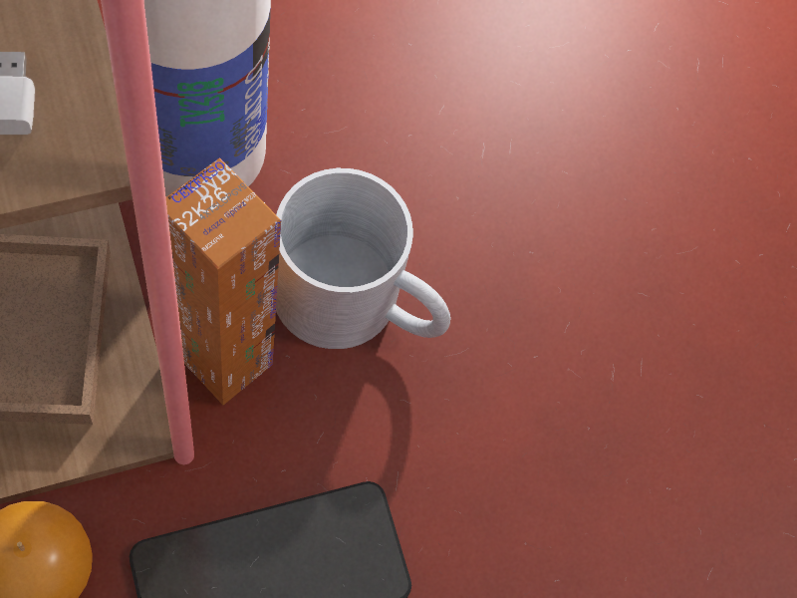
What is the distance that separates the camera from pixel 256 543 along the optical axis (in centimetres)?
73.8

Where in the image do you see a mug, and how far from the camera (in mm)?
(348,250), 820 mm

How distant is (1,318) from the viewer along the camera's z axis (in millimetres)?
769

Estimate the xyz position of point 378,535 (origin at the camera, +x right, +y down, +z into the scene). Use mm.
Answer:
(-11, 133, 747)

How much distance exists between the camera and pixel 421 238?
0.83m

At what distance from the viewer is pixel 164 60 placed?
0.68 m

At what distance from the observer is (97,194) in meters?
0.46

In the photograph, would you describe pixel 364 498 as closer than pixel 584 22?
Yes

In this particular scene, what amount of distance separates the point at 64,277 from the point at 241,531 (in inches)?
7.25

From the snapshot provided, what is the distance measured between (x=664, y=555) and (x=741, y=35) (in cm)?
37.4

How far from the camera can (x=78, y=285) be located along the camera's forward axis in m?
0.78

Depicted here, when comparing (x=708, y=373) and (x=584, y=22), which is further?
(x=584, y=22)

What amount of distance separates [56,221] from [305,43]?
206 millimetres

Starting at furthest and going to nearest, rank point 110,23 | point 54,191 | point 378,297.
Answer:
point 378,297, point 54,191, point 110,23

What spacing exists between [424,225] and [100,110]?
1.267 ft

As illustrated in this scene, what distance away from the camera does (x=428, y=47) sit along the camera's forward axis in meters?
0.89

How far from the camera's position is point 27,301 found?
77.5 cm

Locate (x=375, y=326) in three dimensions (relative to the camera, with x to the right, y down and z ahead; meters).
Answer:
(-0.014, 0.016, 0.786)
